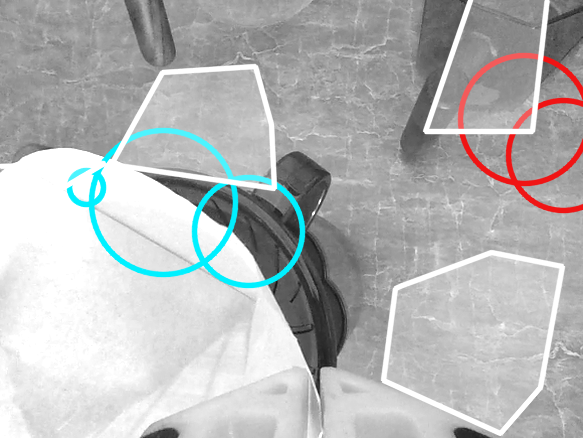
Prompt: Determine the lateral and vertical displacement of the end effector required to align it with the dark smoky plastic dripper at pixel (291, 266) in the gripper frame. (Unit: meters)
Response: Left 0.007 m / up 0.017 m

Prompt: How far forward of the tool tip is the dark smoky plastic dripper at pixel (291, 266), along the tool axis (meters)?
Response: Around 0.027 m

